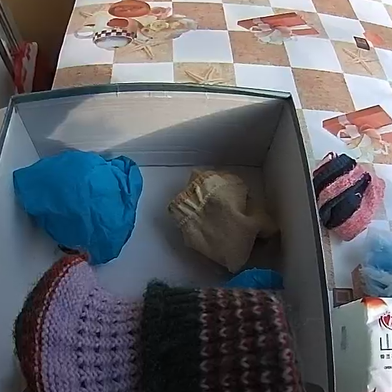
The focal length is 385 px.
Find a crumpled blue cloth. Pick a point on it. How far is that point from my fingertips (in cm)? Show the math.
Where the fingertips would meet: at (172, 352), depth ≈ 13.1 cm
Crumpled blue cloth: at (80, 206), depth ≈ 25.9 cm
Forward = object depth - fingertip depth = 25.9 - 13.1 = 12.8 cm
Right of the fingertips ≈ -6.4 cm
Down from the fingertips ≈ -6.7 cm
Straight-line distance = √(forward² + right² + down²) = √(12.8² + (-6.4)² + (-6.7)²) = 15.8 cm
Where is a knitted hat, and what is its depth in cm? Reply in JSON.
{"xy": [158, 365], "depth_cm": 8.2}
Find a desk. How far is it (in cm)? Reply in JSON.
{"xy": [308, 21], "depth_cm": 41.8}
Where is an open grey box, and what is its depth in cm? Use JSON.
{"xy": [299, 152], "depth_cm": 23.8}
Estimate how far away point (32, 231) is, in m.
0.304
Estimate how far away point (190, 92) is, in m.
0.254
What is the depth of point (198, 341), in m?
0.082
